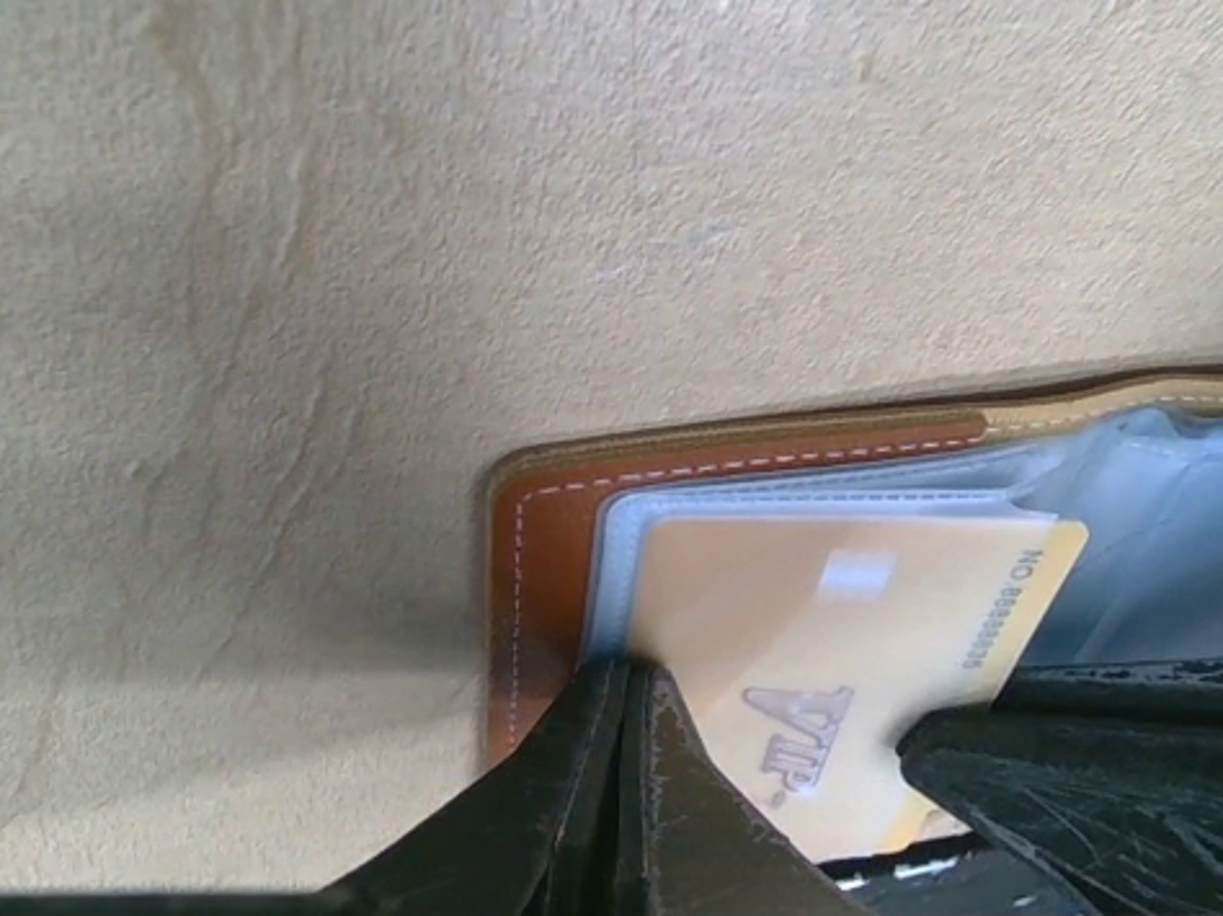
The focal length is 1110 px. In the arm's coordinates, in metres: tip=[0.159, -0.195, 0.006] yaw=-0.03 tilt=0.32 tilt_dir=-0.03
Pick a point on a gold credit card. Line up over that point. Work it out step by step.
Gold credit card: at (839, 630)
Spot straight below the gripper: (615, 651)
Error right in the picture ~ 0.028 m
Error up in the picture ~ 0.007 m
Picture right, in the arm's axes = (cos(yaw), sin(yaw)) = (cos(-0.03), sin(-0.03)) = (1.000, -0.030)
Picture up, in the arm's axes = (-sin(yaw), cos(yaw)) = (0.030, 1.000)
Move = error right * picture right + error up * picture up = 0.028 * (1.000, -0.030) + 0.007 * (0.030, 1.000) = (0.028, 0.006) m
New position = tip + move = (0.159, -0.195) + (0.028, 0.006) = (0.187, -0.189) m
Length of the move = sqrt(0.028**2 + 0.006**2) = 0.029 m
Lined up already (within 0.02 m)? 0.029 >= 0.02, so no
